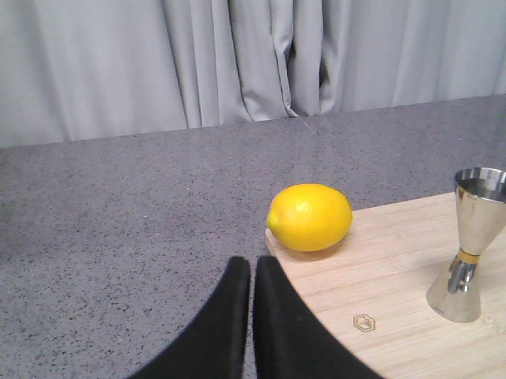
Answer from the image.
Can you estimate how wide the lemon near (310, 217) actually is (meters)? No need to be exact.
I'd say 0.08 meters.

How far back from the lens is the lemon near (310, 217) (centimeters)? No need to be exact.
About 34 centimeters.

